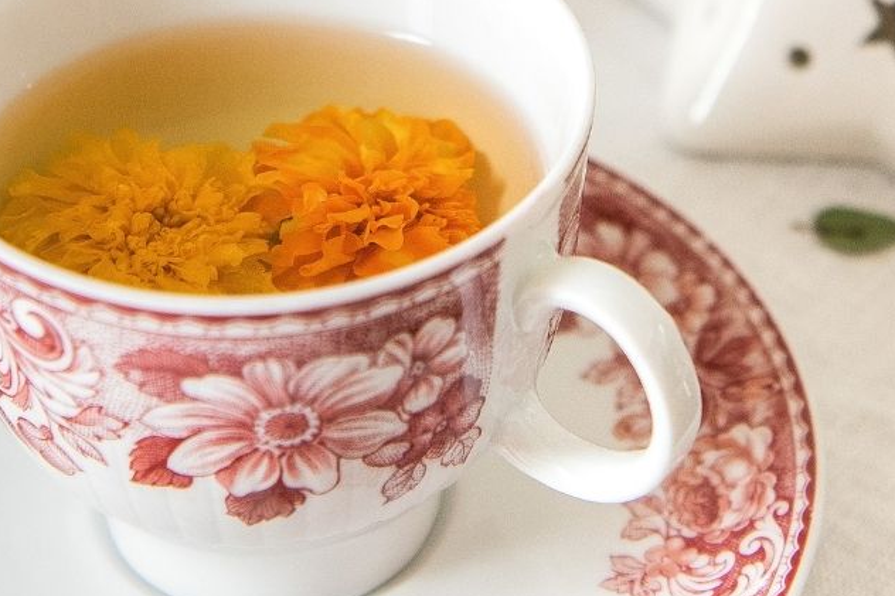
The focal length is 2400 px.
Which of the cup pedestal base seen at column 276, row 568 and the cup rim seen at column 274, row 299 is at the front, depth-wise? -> Between the cup pedestal base seen at column 276, row 568 and the cup rim seen at column 274, row 299, the one closer to the camera is the cup rim.
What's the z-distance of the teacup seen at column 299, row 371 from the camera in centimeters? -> The range from the camera to the teacup seen at column 299, row 371 is 29.0 centimeters.
